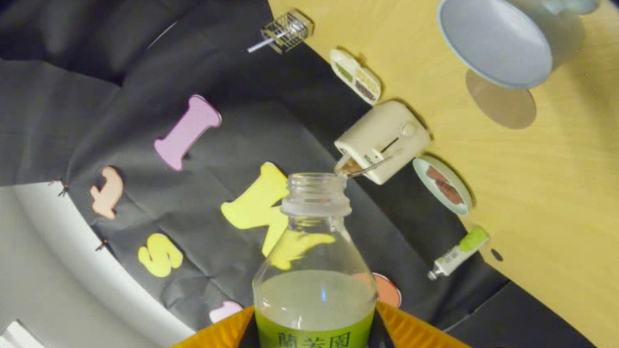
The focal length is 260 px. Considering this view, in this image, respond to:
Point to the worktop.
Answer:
(575,225)

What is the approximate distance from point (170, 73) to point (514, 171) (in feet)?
3.41

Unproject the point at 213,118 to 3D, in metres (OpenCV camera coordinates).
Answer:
(-0.316, -0.216, 0.805)

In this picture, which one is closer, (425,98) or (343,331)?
(343,331)

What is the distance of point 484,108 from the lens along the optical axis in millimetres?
313

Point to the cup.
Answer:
(497, 35)

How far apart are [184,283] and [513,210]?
1.14 meters

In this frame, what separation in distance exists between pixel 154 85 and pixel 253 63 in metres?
0.40

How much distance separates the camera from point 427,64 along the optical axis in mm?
366

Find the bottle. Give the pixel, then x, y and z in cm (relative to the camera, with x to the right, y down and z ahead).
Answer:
(314, 305), at (0.2, 6.0, 9.1)

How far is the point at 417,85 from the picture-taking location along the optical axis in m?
0.46

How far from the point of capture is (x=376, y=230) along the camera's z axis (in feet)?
2.68

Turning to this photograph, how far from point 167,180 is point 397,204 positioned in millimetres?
805

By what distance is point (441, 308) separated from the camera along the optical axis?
0.82 metres

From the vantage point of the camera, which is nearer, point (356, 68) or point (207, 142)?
point (356, 68)

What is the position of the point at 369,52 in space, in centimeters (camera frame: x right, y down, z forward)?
(12.9, -30.7, 49.8)

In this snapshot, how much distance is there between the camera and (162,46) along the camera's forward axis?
0.75m

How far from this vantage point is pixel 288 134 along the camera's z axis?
79.3cm

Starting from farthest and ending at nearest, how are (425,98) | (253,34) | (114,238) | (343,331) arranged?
1. (114,238)
2. (253,34)
3. (425,98)
4. (343,331)

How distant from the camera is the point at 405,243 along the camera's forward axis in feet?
2.68
